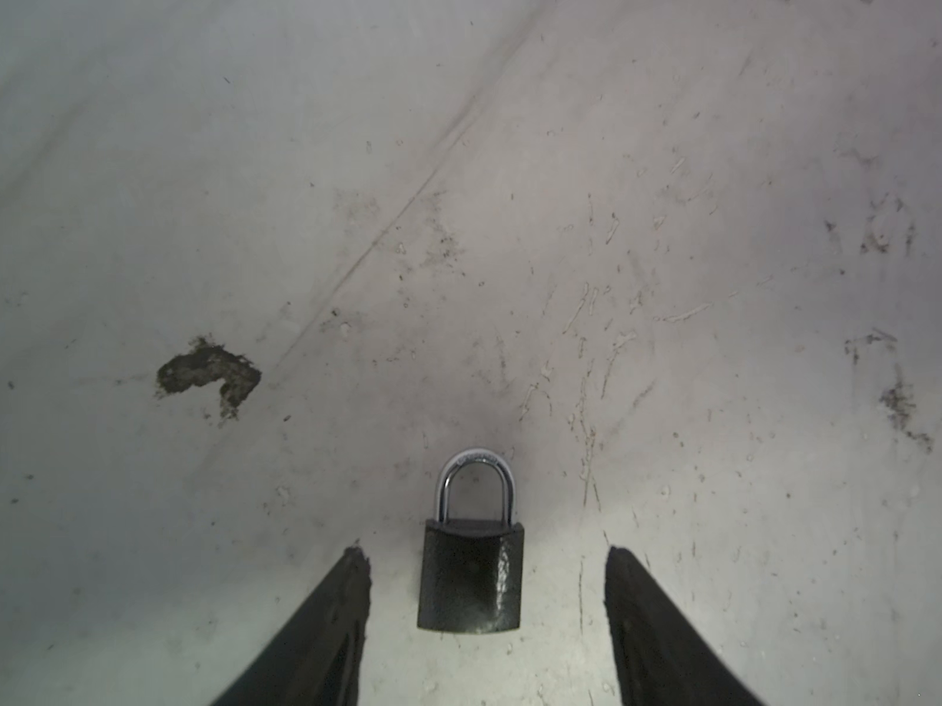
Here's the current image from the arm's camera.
**Question:** What distance is the padlock from the camera at (inches)?
**Answer:** Roughly 4.8 inches.

**Question:** Confirm or deny: the padlock is wider than 1.7 inches. True or false?
**Answer:** False.

**Question:** How far does the camera sit from the polished metal shackle (inches)?
**Answer:** Roughly 5.4 inches.

